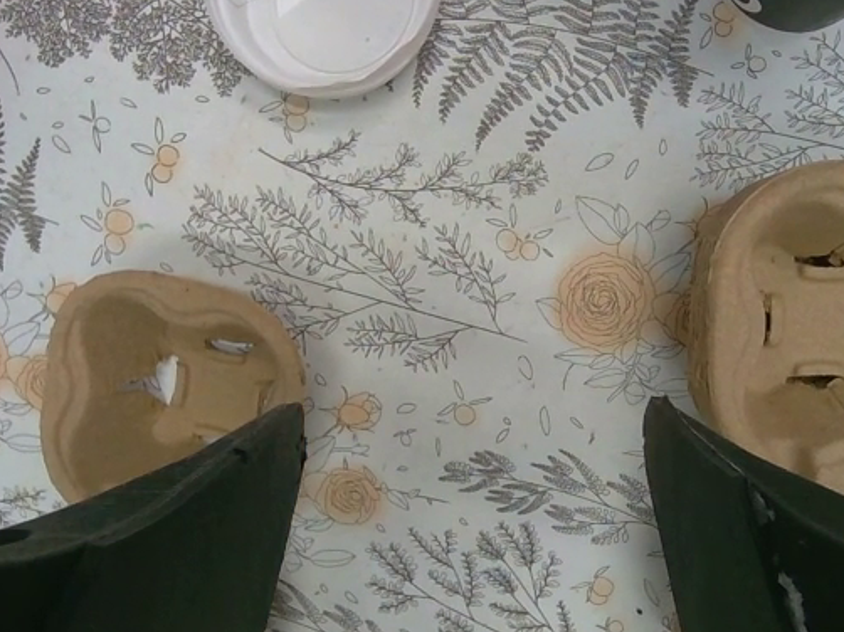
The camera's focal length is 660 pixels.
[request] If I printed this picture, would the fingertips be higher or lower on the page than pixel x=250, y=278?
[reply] lower
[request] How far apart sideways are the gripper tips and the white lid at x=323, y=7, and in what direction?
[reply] left: 6.1 cm
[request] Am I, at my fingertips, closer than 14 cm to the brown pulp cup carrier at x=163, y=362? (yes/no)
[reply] no
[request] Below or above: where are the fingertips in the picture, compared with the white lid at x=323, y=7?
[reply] below
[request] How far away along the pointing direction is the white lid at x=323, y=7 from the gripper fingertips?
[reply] ~18.4 cm
